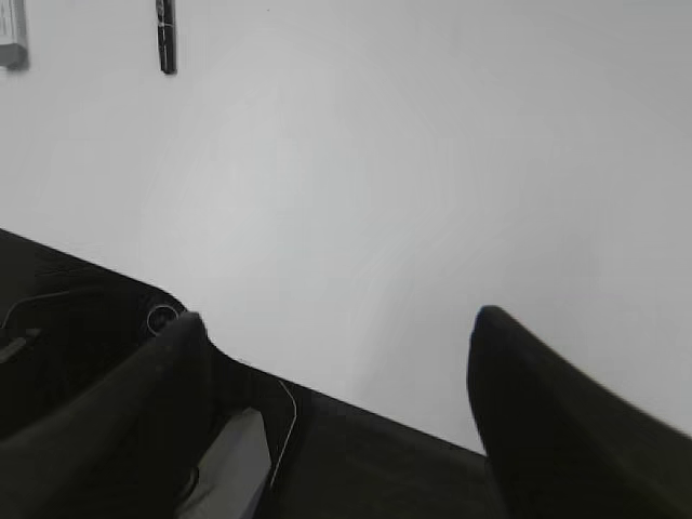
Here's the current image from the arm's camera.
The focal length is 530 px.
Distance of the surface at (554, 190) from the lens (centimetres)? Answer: Depth: 32.9 cm.
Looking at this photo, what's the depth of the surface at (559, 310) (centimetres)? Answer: It's about 32.6 cm away.
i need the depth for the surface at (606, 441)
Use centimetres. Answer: I'd say 7.1 cm.
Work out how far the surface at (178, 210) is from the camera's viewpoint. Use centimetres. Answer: Maybe 32.5 cm.
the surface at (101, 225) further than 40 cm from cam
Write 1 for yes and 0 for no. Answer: 0
